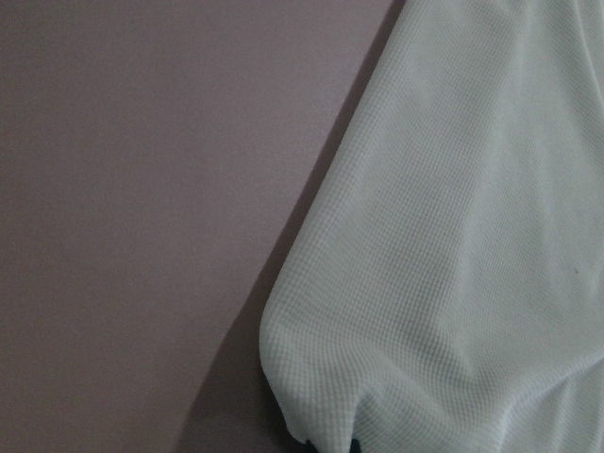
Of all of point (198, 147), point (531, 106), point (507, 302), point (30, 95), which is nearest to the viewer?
point (30, 95)

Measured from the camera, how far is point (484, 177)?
234mm

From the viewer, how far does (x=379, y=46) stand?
0.212m

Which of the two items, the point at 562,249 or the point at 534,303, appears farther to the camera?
the point at 562,249

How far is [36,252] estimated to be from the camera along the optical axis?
0.133 meters

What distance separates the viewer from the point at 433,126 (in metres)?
0.220

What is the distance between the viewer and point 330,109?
19.4 centimetres

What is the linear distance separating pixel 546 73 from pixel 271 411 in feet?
0.837

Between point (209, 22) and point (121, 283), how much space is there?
0.338 ft

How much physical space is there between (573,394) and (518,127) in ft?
0.528

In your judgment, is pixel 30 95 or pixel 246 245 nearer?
pixel 30 95

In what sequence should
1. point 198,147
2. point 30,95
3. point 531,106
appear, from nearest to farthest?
1. point 30,95
2. point 198,147
3. point 531,106

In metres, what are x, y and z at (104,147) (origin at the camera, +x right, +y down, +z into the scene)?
(-0.066, -0.027, 0.146)

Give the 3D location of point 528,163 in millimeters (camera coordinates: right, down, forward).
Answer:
(132, -38, 256)

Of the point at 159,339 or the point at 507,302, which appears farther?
the point at 507,302

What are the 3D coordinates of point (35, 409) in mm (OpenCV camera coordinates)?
(-79, 54, 130)

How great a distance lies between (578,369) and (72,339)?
26.6 cm

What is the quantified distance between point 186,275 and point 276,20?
11.1 cm

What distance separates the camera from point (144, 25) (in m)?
0.156

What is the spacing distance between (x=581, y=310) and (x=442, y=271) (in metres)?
0.129

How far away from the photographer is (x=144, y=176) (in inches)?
5.96

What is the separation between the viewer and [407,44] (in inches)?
8.37

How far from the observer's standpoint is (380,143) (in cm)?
20.1
